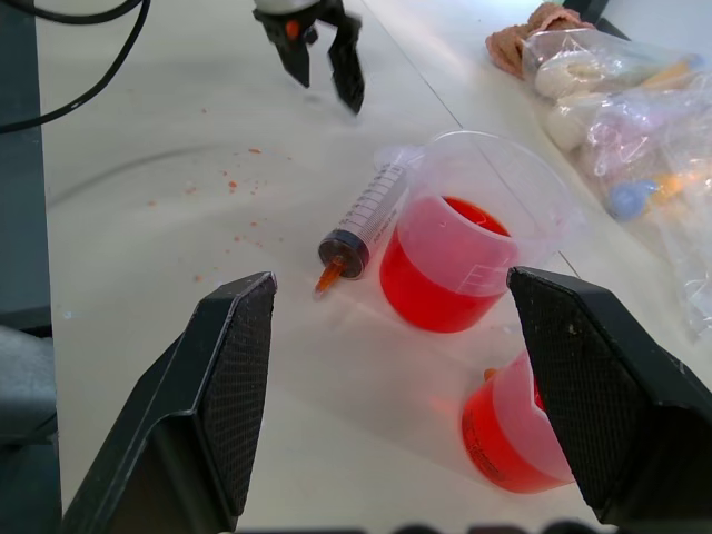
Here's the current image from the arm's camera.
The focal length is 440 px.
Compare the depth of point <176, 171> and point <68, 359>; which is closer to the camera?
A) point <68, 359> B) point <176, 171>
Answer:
A
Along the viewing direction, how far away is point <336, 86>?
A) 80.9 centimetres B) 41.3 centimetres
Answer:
B
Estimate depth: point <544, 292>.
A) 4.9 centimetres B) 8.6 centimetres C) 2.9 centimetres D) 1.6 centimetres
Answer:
B
